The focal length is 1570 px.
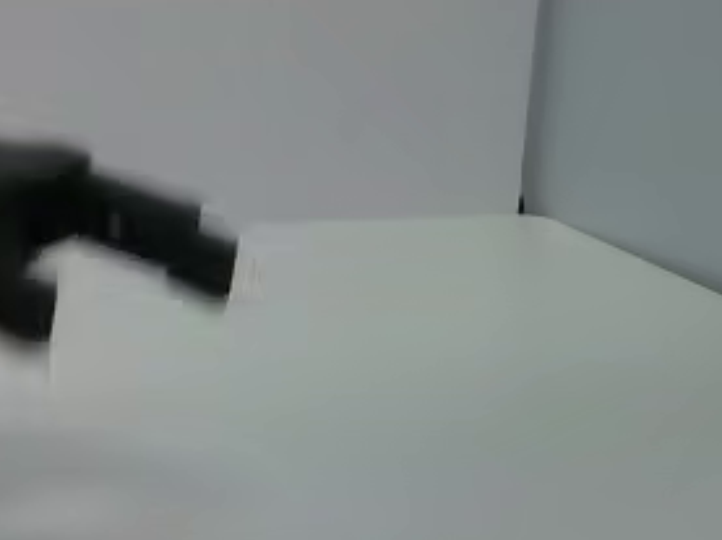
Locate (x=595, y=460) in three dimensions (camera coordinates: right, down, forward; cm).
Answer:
(8.8, 7.2, 58.9)

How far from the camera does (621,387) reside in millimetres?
680

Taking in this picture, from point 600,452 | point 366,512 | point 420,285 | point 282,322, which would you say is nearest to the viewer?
point 366,512

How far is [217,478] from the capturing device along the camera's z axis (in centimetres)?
55.0

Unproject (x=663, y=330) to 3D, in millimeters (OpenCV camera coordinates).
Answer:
(150, 30, 774)

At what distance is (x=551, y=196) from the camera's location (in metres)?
1.00

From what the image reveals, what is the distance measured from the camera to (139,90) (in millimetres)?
890

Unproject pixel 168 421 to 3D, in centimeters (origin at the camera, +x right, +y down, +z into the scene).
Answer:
(-7.2, 5.7, 60.3)

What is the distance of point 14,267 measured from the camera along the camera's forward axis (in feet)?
1.45

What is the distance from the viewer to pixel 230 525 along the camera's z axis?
514 mm

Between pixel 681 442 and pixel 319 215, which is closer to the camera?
pixel 681 442

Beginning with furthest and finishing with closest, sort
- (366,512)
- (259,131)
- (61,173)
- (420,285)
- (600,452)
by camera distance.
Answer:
(259,131) → (420,285) → (600,452) → (366,512) → (61,173)

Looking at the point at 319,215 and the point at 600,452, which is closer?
the point at 600,452

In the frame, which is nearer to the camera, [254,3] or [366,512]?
[366,512]

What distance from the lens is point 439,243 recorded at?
3.008ft

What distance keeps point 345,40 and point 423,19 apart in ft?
0.17

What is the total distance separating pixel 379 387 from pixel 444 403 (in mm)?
32

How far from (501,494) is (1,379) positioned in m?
0.21

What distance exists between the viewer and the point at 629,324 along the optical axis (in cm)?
77.5

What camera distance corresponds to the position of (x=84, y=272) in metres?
0.80

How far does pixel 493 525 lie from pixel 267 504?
0.08 meters

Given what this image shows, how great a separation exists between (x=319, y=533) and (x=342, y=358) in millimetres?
188

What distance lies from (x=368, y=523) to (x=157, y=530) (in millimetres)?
68
